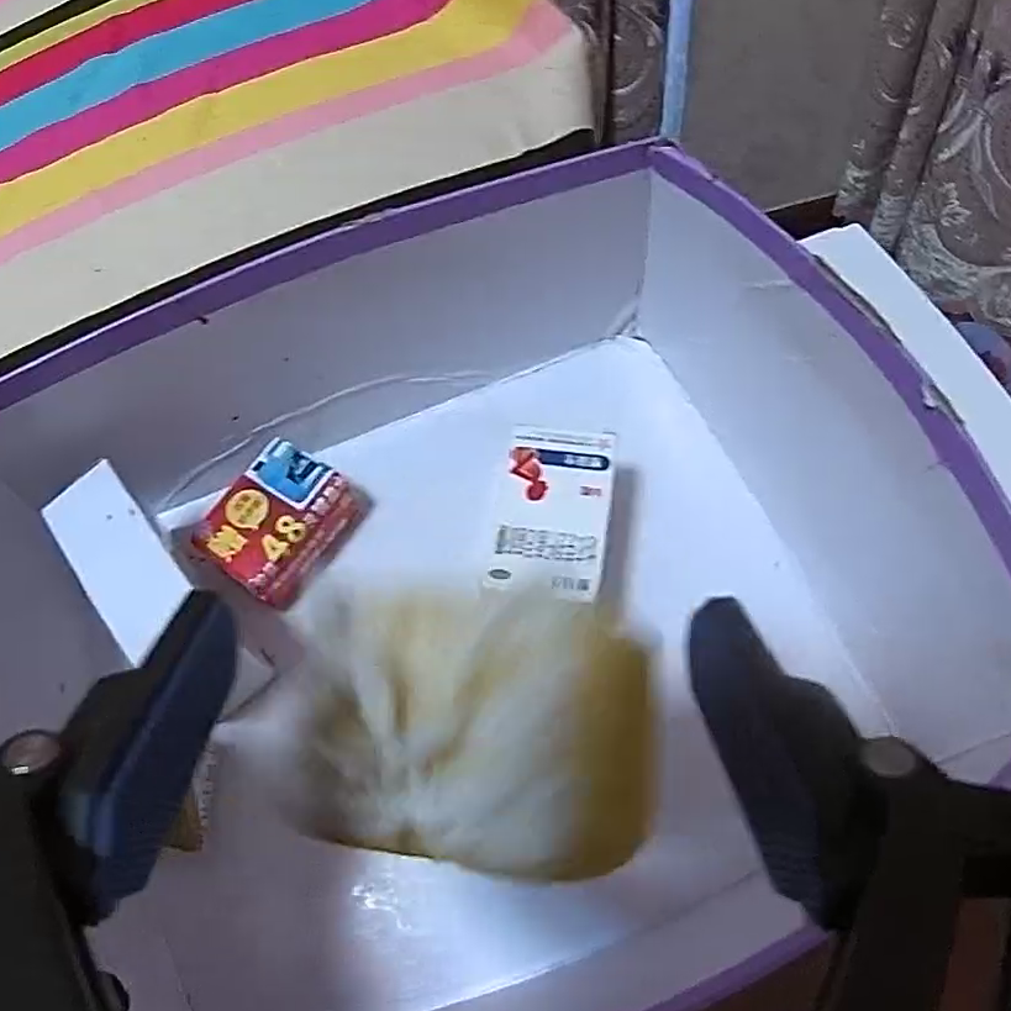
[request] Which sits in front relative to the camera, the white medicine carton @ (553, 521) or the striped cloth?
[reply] the white medicine carton
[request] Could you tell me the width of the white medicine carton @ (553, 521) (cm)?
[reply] about 4.2 cm
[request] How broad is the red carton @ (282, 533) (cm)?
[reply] about 5.0 cm
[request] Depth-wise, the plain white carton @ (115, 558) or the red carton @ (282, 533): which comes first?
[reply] the plain white carton
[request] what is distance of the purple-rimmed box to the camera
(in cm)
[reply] about 25.0 cm
